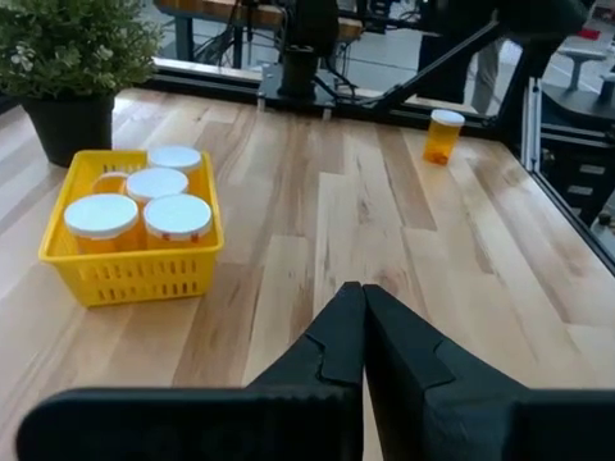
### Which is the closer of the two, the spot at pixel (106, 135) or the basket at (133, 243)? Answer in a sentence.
Of the spot at pixel (106, 135) and the basket at (133, 243), the shallower in depth is the basket at (133, 243).

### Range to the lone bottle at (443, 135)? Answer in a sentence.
The camera is separated from the lone bottle at (443, 135) by 57.0 centimeters.

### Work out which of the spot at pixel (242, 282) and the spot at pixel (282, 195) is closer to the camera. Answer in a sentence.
Of the spot at pixel (242, 282) and the spot at pixel (282, 195), nearest the camera position is the spot at pixel (242, 282).

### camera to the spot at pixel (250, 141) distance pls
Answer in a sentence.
The spot at pixel (250, 141) has a depth from the camera of 57.2 centimeters.

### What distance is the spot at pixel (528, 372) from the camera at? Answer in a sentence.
Seen from the camera, the spot at pixel (528, 372) lies at a depth of 30.1 centimeters.

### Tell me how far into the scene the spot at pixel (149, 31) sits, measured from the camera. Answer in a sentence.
Relative to the camera, the spot at pixel (149, 31) sits at a depth of 40.9 centimeters.

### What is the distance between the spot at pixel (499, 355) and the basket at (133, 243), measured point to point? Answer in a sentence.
In the real scene, the spot at pixel (499, 355) and the basket at (133, 243) are separated by 28.4 centimeters, point to point.

